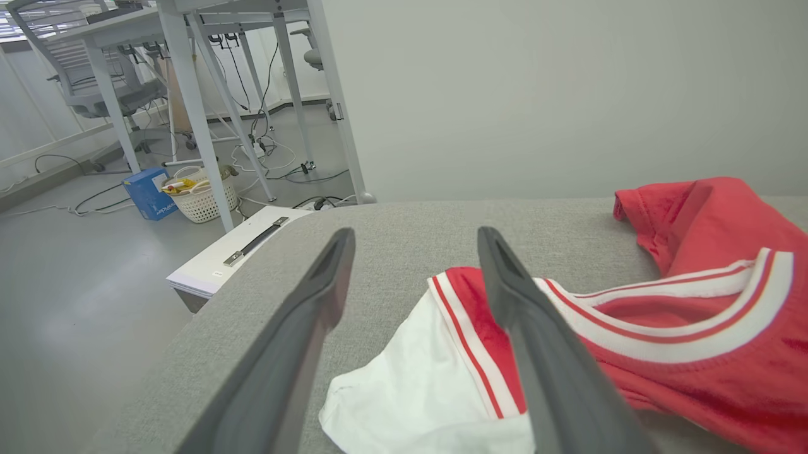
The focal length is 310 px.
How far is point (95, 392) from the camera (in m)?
0.663
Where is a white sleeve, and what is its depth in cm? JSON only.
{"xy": [399, 401], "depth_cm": 19.7}
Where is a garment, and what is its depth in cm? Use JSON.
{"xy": [694, 336], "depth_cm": 15.9}
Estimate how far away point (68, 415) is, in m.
0.619
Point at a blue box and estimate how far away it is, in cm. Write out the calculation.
Position in the image: (155, 203)
Edges: (141, 171), (164, 216)
Size in the image = √((164 - 141)² + (216 - 171)²) = 51 px
Real size ≈ 21.2 cm
Distance = focal length · real size / size in the image = 310 · 21.2 / 51 = 128.9 cm
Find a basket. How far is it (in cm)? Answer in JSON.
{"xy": [194, 202], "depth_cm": 121.1}
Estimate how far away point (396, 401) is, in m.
0.197
